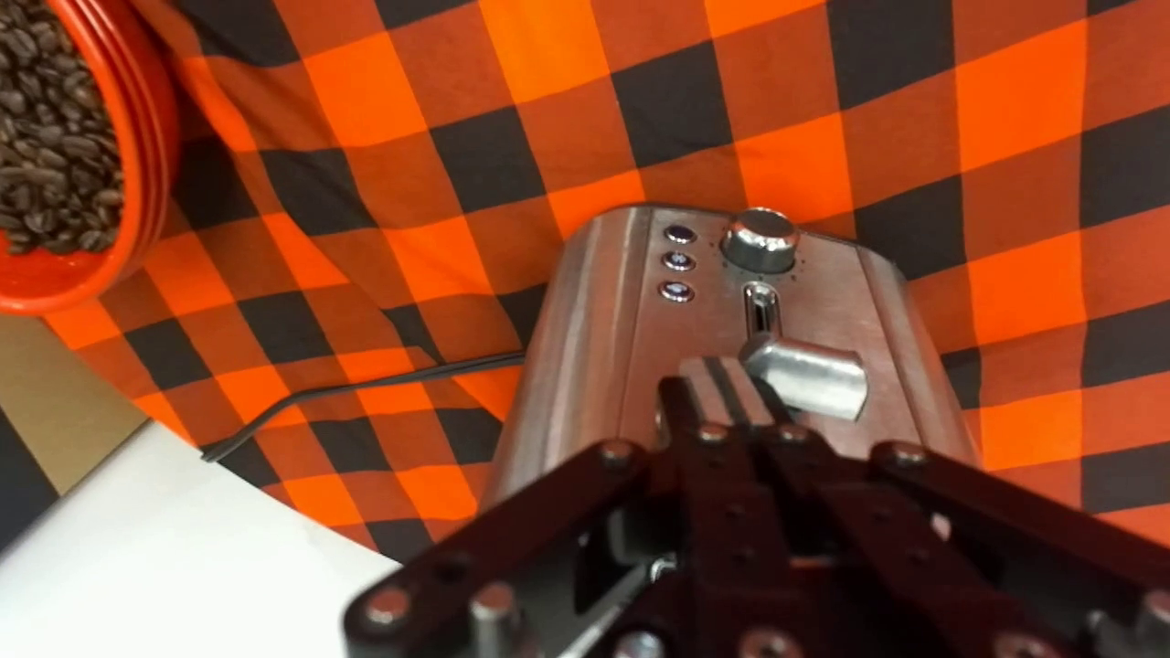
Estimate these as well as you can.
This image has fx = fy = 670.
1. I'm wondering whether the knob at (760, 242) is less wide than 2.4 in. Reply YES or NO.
YES
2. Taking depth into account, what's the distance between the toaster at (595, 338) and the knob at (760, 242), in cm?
My estimate is 7.3 cm.
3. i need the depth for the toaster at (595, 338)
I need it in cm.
About 20.5 cm from the camera.
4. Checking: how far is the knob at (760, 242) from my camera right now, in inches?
Somewhere near 9.2 in.
